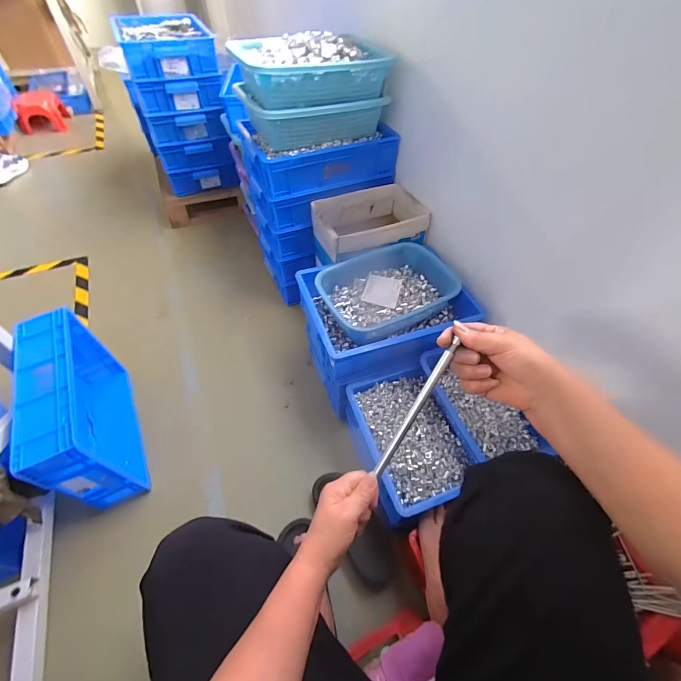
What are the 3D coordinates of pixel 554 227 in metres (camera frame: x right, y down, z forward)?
(0.474, -0.251, 0.745)

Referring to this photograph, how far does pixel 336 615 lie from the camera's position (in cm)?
72.3

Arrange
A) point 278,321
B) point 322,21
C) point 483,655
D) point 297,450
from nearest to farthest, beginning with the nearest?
point 483,655
point 297,450
point 278,321
point 322,21

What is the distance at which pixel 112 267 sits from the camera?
137.3 cm

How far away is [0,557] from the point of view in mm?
727

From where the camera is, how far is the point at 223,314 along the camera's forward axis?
4.089 ft

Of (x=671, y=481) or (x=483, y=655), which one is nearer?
(x=671, y=481)

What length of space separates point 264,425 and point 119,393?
16.51 inches

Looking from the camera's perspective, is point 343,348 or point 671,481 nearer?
point 671,481

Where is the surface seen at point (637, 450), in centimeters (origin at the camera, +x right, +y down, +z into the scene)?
(26.0, 9.5, 29.7)

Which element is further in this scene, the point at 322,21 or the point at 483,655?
the point at 322,21

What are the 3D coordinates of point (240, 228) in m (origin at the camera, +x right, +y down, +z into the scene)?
(-0.471, -0.533, 1.628)

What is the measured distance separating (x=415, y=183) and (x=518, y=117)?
13.55 inches

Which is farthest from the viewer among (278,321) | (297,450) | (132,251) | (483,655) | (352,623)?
(132,251)

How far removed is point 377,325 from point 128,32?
1449mm

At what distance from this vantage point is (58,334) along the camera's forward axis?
0.784 metres

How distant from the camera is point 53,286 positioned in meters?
1.281

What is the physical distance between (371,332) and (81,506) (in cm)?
76.2

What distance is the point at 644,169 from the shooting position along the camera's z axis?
1.809 feet

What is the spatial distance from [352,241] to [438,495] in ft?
2.142

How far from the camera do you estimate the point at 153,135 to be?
4.378 ft

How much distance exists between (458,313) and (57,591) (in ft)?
3.647

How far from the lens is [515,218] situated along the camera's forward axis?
0.827 m
